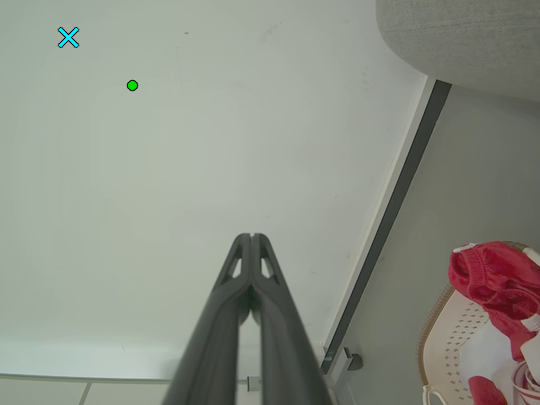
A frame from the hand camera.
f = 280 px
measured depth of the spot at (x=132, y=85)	0.57 metres.
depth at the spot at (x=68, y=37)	0.52 metres.
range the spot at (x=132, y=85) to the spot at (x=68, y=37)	0.14 metres.
